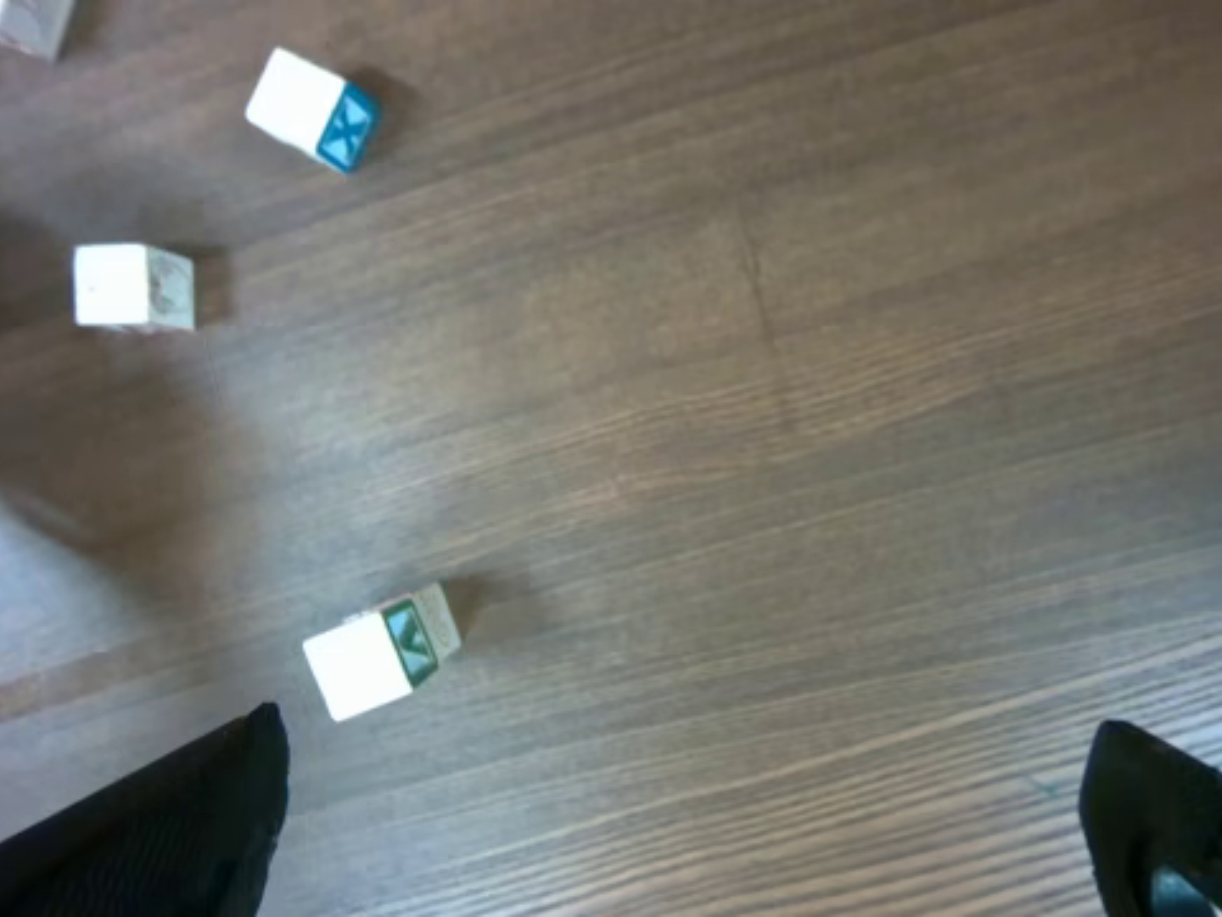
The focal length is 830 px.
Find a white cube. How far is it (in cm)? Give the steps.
Pixel: (136, 278)
Endpoints: (134, 245), (134, 329)
Size in the image = 329 − 245 = 84 px
Actual size ≈ 3.2 cm
Distance from the camera = focal length × actual size ÷ size in the image = 830 × 3.2 ÷ 84 = 31.6 cm
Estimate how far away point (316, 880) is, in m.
0.35
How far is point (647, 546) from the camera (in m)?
0.34
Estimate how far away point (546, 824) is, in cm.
34.1
